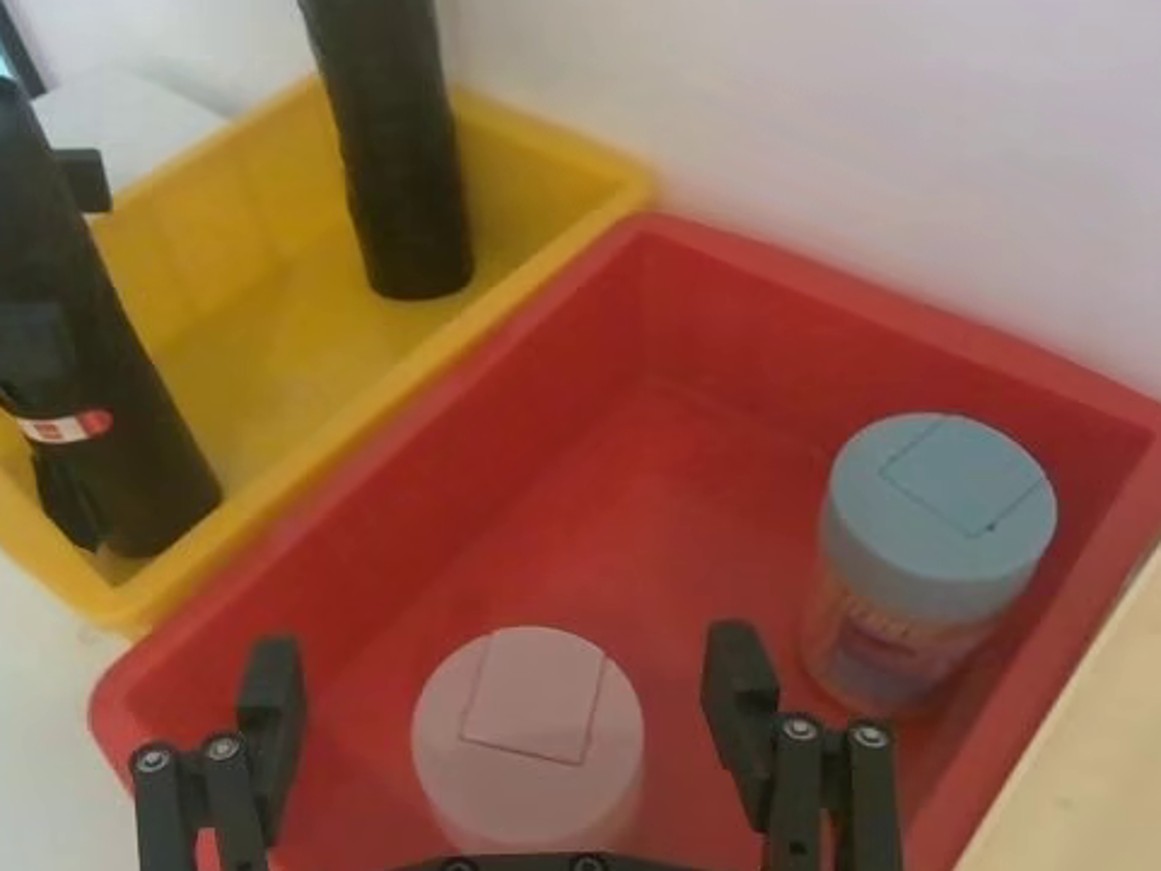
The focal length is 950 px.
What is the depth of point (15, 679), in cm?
32.4
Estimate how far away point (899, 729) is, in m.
0.263
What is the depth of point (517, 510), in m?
0.335
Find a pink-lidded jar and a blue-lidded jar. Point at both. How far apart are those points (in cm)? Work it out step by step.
Pink-lidded jar: pixel (524, 741), depth ≈ 19.7 cm
Blue-lidded jar: pixel (928, 551), depth ≈ 21.1 cm
Offset in the image plane ≈ 9.9 cm
Depth offset = 21.1 - 19.7 = 1.4 cm
Distance = √(offset in the image plane² + depth offset²) = √(9.9² + 1.4²) = 10.0 cm
